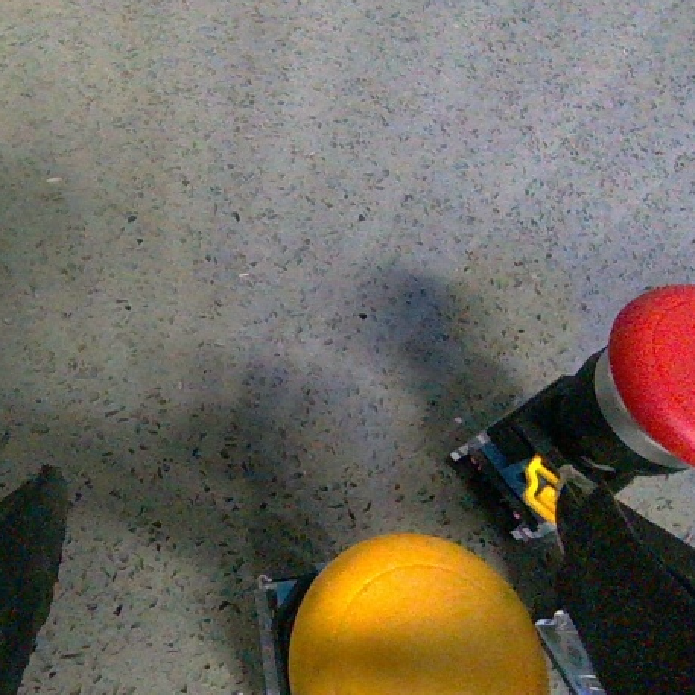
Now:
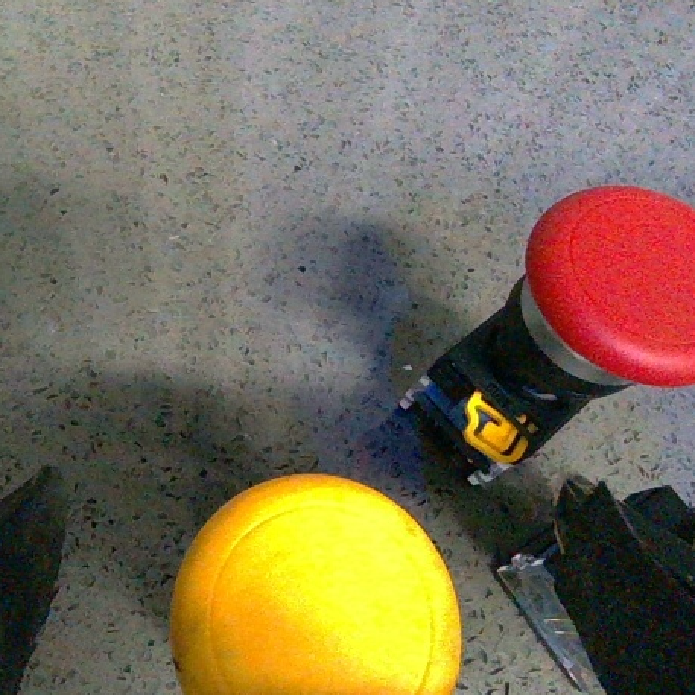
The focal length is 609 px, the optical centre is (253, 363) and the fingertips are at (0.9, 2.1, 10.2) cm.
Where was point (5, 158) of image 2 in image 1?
[86, 182]
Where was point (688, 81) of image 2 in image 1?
out of view
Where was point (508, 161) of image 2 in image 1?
[560, 228]
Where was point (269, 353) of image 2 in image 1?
[329, 395]
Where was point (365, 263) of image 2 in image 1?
[422, 316]
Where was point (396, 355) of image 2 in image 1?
[447, 406]
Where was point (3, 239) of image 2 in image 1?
[80, 260]
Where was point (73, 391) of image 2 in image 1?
[143, 416]
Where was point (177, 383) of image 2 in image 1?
[241, 417]
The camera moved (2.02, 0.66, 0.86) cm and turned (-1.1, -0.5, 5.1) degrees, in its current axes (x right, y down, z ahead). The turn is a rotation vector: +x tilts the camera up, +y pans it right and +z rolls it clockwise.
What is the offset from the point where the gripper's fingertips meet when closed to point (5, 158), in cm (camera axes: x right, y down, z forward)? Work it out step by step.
Same point in image 1: (86, 182)
Lens distortion: small
Corrected for the turn = (86, 182) rotated by (1.1, 0.5, -5.1) degrees = (75, 185)
Parallax in x = 75 - 5 = 70 px
Pixels from centre = 75 - 253 = -178 px
Depth = (focal length · move right - pixels from centre · move ahead) / parallax = (609 · 2.02 - (-178) · 0.86) / 70 = (1230.18 - (-153.08)) / 70 = 1383.26 / 70 = 19.8 cm
Right of the camera = (x - centre x) · depth / focal length = (5 - 253) · 19.8 / 609 = -8.1 cm
Down from the camera = (y - centre y) · depth / focal length = (158 - 363) · 19.8 / 609 = -6.7 cm
From the fingertips = (right, down, depth) - fingertips = (-8.1, -6.7, 19.8) - (0.9, 2.1, 10.2) = (-9.0, -8.8, 9.6) cm
Would closing now pinch that exact spot? no
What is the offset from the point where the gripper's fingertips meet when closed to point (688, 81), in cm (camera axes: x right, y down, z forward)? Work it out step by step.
Same point in image 1: out of view, so can't triangulate
Depth by eye ≈ 23.2 cm
Right of the camera ≈ 16.8 cm
Down from the camera ≈ -10.9 cm
From the fingertips = (right, down, depth) - fingertips = (16.8, -10.9, 23.2) - (0.9, 2.1, 10.2) = (15.9, -13.0, 13.0) cm
Would closing now pinch that exact spot? no
